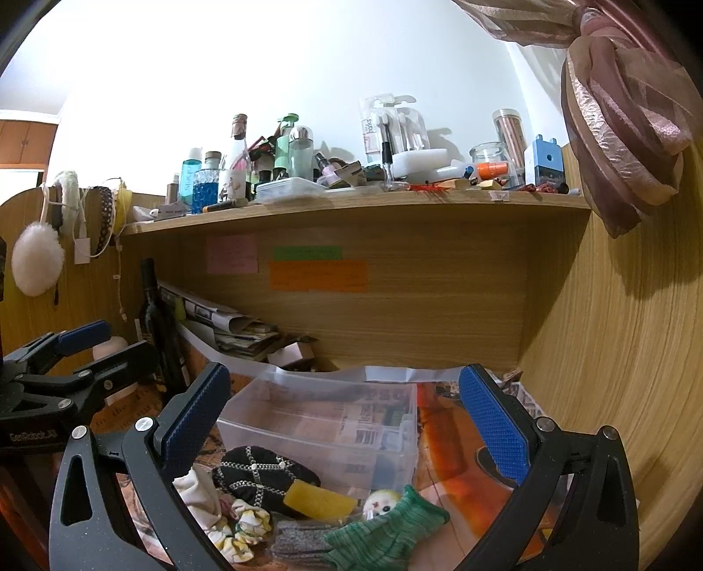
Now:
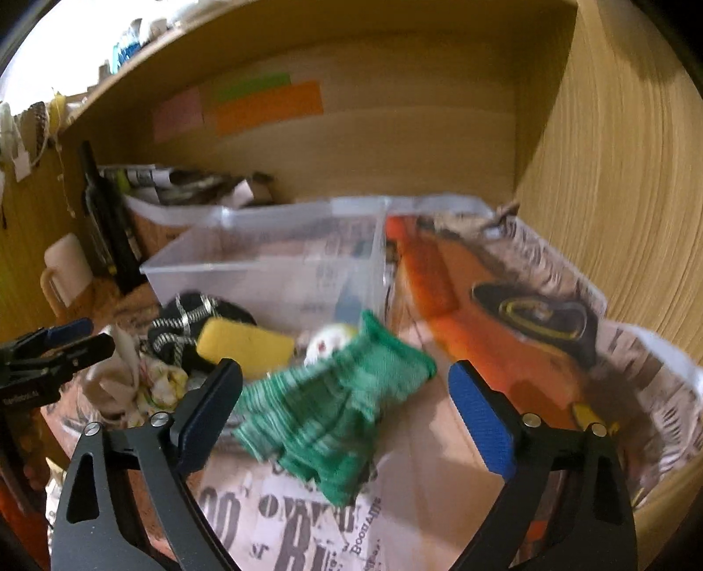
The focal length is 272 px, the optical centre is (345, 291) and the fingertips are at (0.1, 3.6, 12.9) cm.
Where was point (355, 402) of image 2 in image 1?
[402, 538]
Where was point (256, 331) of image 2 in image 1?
[328, 493]
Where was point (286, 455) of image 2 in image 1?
[356, 568]
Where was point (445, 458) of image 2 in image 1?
[451, 567]
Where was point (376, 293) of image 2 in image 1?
[407, 462]
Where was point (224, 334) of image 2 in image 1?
[306, 493]
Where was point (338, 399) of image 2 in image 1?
[391, 537]
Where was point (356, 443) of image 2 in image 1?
[401, 560]
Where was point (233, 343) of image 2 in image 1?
[314, 500]
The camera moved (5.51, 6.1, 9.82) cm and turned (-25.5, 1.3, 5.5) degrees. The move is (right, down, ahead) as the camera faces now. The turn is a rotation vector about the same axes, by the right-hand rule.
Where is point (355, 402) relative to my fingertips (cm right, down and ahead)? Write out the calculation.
Match in image 1: (402, 538)
Lens distortion: too large to triangulate
Depth ~ 13.6 cm
Right of the camera ~ 0.5 cm
Down from the camera ~ 5.9 cm
From the fingertips = (right, down, depth) - fingertips = (0.5, 5.9, 13.6) - (0.1, 3.6, 12.9) = (0.4, 2.3, 0.7) cm
If I closed now, would that point be between the fingertips? no
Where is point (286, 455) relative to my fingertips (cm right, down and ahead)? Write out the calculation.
Match in image 1: (356, 568)
Lens distortion: too large to triangulate
Depth ~ 12.2 cm
Right of the camera ~ -3.1 cm
Down from the camera ~ 8.6 cm
From the fingertips = (right, down, depth) - fingertips = (-3.1, 8.6, 12.2) - (0.1, 3.6, 12.9) = (-3.2, 5.0, -0.7) cm
If I closed now, would that point be between the fingertips? no
